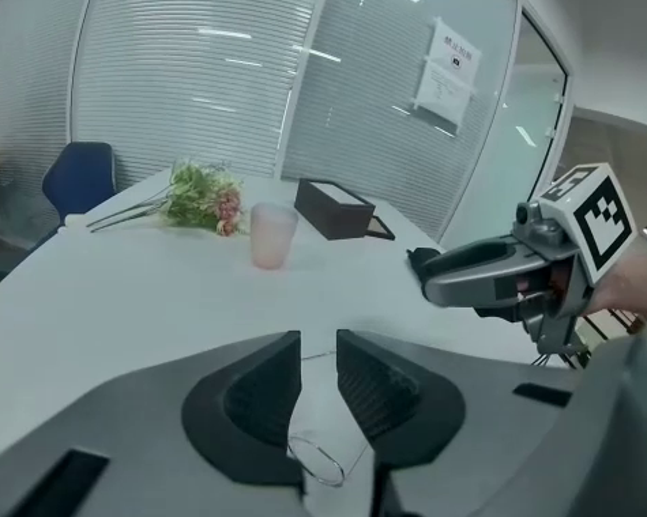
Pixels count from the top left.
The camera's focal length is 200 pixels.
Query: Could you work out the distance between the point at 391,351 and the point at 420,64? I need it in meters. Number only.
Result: 1.178
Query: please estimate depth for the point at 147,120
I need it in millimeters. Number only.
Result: 576
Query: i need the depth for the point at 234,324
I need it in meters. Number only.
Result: 0.241
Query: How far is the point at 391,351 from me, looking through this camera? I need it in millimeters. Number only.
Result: 81
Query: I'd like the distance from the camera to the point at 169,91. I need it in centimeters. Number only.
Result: 53.9
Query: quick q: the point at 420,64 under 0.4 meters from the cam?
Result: No.
